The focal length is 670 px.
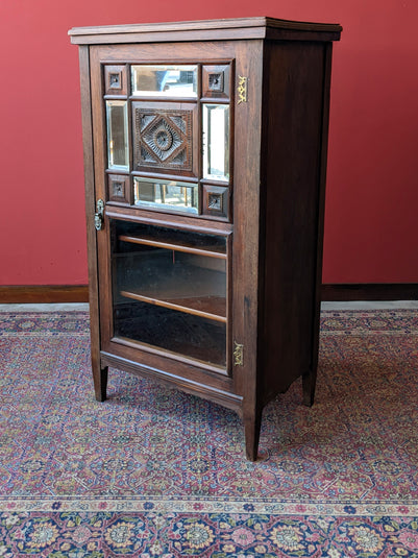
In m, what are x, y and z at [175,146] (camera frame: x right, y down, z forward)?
(-0.10, -0.41, 2.03)

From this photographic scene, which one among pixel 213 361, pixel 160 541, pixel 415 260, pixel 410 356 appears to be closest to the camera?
pixel 160 541

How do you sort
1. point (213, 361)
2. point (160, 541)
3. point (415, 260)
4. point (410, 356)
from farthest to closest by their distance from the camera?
point (415, 260) → point (410, 356) → point (213, 361) → point (160, 541)

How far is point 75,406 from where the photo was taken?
247 cm

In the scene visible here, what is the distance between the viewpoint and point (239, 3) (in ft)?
9.85

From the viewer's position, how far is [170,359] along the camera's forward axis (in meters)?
2.25

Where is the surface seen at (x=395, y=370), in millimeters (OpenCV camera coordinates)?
(747, 365, 2741)

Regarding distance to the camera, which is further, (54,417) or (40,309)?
(40,309)

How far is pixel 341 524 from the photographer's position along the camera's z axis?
1882 millimetres

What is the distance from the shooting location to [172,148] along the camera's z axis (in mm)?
2033

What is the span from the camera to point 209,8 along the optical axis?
3.01m

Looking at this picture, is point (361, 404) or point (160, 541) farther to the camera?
point (361, 404)

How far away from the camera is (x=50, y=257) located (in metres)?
3.37

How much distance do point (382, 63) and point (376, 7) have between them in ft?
0.82

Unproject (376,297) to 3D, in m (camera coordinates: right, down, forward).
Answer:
(0.85, 0.09, 3.43)

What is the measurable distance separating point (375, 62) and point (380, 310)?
3.89 ft

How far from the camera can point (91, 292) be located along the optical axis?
2.37 meters

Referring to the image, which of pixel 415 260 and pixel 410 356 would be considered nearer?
pixel 410 356

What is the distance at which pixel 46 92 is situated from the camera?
10.2 ft

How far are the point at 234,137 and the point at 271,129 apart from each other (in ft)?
0.36

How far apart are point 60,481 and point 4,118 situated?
6.16 ft

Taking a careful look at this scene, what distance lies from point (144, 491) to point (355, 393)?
3.14 ft

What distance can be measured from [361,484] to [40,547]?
3.07 feet
